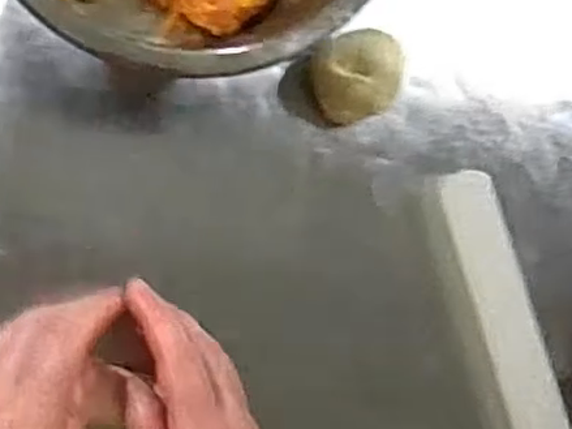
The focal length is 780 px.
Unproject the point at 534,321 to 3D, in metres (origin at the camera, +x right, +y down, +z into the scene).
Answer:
(0.124, 0.055, 0.461)

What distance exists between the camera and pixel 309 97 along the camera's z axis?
1.450ft

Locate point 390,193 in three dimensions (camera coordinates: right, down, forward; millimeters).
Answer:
(53, -12, 460)

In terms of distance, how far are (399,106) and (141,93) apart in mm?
143

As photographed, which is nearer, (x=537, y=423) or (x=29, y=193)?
(x=29, y=193)

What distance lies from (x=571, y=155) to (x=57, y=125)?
0.933 feet

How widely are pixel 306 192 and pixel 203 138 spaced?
0.218ft

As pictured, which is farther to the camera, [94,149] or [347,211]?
[347,211]

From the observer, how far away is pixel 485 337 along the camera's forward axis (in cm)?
46.7

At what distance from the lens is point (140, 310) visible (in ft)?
1.211

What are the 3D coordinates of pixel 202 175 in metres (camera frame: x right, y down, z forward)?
(-0.048, -0.022, 0.438)

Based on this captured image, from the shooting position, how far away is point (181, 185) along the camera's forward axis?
435mm

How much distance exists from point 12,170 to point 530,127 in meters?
0.287

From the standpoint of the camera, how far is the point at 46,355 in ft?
1.132

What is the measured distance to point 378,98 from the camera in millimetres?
438

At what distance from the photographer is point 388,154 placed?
455 millimetres

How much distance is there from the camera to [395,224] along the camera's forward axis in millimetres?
464

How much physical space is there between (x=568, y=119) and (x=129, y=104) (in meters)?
0.245

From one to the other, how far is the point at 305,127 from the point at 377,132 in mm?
38

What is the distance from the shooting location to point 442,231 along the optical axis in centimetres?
46.4
